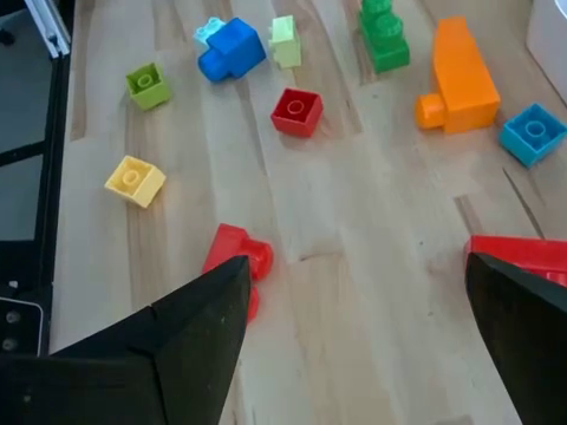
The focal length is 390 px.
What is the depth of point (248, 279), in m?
0.10
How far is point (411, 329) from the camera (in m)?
0.25
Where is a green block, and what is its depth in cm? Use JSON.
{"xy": [380, 32], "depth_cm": 31.8}
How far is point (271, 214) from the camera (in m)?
0.30
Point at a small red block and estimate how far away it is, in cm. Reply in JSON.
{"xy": [295, 109], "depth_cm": 32.2}
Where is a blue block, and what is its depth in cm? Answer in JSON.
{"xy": [235, 51], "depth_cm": 34.6}
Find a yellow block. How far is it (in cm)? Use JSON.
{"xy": [136, 181], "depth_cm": 30.7}
